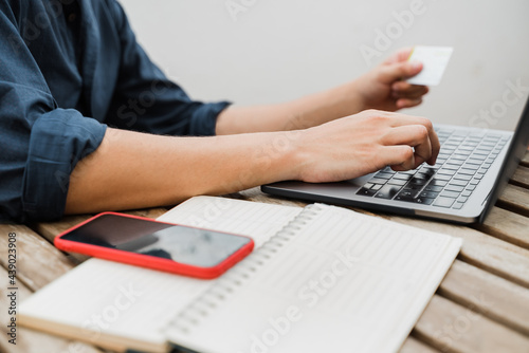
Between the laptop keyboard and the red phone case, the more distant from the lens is the laptop keyboard.
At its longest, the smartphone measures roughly 14.0 centimeters.
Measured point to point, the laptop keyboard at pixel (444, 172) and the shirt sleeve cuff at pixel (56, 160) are 35.9 centimeters apart.
